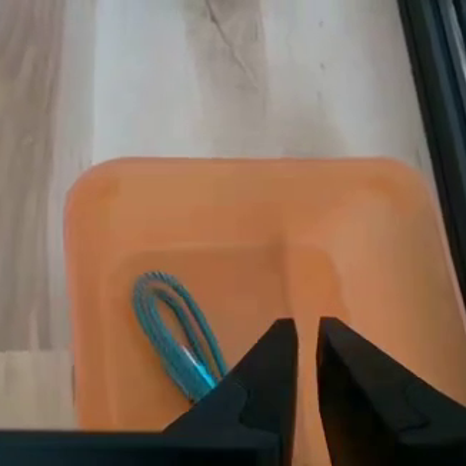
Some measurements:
Determine whether the orange tray at 296,238 is within 15 centimeters of the end-effector fingertips. Reply YES or NO.
Answer: YES
